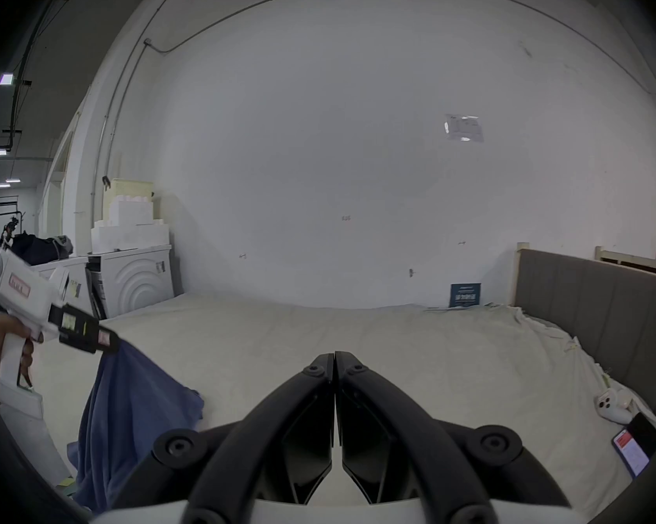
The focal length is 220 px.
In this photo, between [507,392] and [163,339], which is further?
[163,339]

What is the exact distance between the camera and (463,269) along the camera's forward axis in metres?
1.032

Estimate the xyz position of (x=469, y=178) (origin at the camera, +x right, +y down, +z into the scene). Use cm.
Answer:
(74.4, -43.9, 96.0)

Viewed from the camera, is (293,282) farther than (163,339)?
Yes

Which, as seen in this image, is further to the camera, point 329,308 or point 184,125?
point 184,125

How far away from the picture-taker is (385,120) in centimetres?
102.0

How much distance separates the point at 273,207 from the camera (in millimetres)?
1235

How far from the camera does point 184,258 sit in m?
1.474

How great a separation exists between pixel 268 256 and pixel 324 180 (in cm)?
53.8

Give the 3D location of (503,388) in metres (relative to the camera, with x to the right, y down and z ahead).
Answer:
(0.431, 0.319, 0.375)

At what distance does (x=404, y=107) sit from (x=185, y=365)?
4.975 ft

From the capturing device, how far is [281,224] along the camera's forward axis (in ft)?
4.060

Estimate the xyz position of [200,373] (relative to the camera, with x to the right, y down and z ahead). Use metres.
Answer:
(-0.376, 0.326, 0.531)

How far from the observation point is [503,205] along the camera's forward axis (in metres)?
0.928

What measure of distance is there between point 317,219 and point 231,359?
2.676ft

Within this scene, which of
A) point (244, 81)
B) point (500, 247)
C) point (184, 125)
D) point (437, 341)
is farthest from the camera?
point (184, 125)

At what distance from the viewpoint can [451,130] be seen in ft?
3.088

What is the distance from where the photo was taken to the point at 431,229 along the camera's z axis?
3.450ft

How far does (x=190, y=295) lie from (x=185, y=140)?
119.2cm

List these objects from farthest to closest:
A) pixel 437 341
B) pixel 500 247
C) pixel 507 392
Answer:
pixel 500 247, pixel 437 341, pixel 507 392

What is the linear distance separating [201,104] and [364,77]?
1.249m

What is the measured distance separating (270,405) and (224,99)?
72.34 inches

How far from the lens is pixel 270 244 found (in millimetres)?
1271
